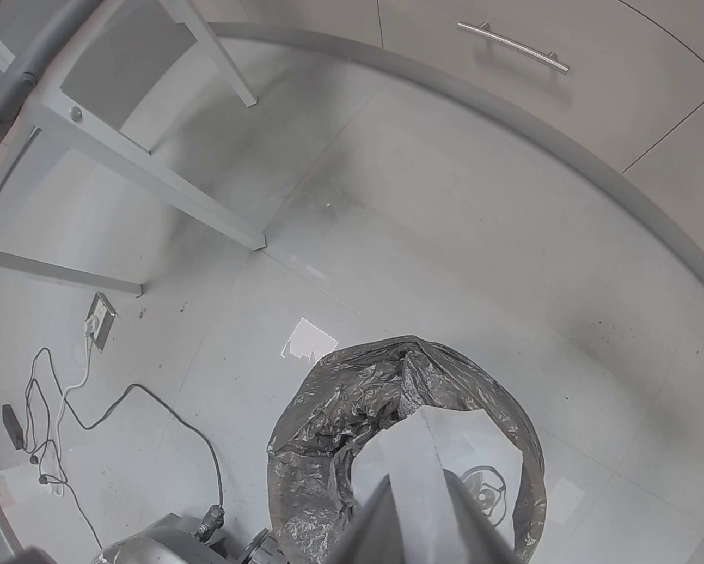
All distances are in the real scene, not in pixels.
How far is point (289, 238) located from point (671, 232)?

~72.1 centimetres

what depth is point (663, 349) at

~31.5 centimetres

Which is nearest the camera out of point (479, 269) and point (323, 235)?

point (479, 269)

